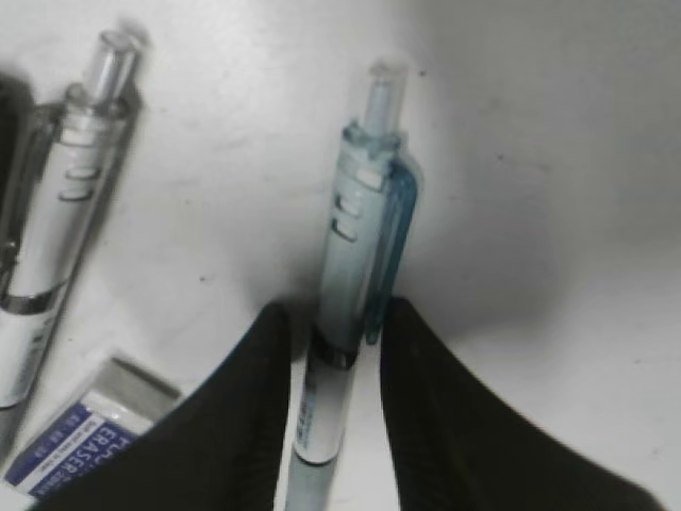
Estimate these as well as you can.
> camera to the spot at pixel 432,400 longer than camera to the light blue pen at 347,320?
No.
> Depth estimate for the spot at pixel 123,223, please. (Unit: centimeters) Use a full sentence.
Looking through the camera, the spot at pixel 123,223 is about 10.6 cm away.
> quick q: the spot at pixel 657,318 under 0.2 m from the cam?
Yes.
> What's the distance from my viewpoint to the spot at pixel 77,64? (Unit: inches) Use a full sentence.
The spot at pixel 77,64 lies at roughly 3.5 in from the camera.
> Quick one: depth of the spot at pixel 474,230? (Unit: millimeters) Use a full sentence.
Seen from the camera, the spot at pixel 474,230 lies at a depth of 103 mm.
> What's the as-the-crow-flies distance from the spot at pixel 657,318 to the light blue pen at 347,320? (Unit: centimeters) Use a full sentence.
distance from the spot at pixel 657,318 to the light blue pen at 347,320 is roughly 6.7 cm
